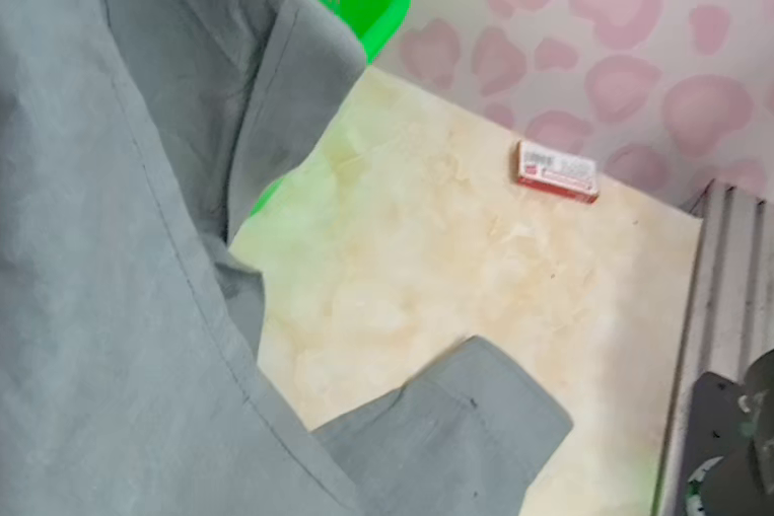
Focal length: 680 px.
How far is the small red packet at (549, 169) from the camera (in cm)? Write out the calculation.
Real span ≈ 7.4 cm
Edge pixels: (515, 159), (599, 184)
Span in pixels = sqrt((599 - 515)^2 + (184 - 159)^2) = 88 px
Depth = focal length * real span / span in pixels = 680 * 7.4 / 88 = 57.2 cm
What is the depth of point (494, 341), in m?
0.475
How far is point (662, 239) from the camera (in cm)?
56.5
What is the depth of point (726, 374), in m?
0.503
